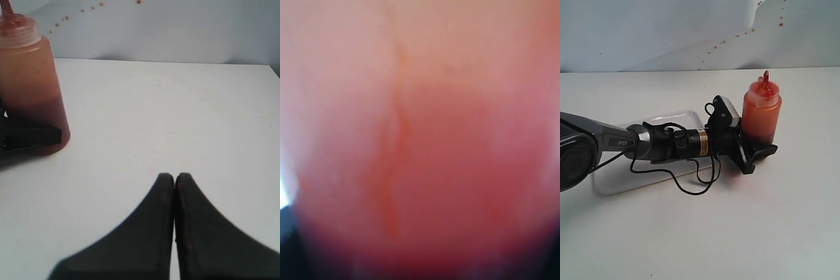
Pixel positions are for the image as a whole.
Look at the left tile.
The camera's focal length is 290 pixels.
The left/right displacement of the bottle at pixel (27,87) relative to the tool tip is 17.7 cm to the left.
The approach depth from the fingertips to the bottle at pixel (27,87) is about 25.9 cm.
